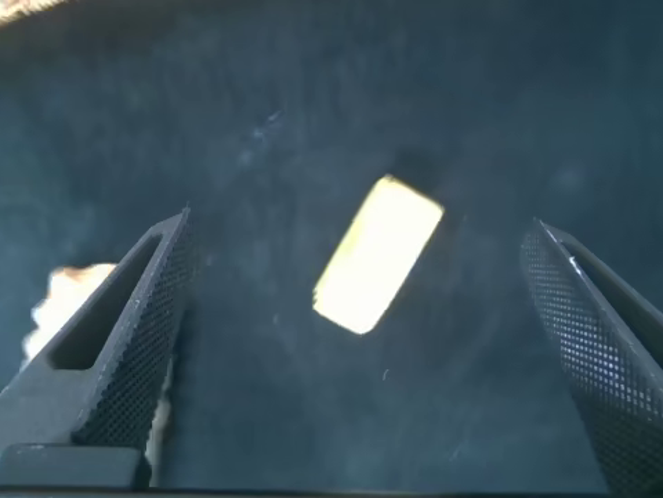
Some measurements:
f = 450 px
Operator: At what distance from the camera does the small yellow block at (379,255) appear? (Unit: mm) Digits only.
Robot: 191
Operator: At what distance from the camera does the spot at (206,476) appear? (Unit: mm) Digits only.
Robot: 254
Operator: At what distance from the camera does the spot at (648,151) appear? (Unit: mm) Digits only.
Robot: 203
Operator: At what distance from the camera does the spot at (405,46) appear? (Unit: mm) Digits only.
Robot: 198
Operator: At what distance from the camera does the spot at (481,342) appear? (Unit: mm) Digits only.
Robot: 230
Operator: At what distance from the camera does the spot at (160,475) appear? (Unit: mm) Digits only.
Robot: 254
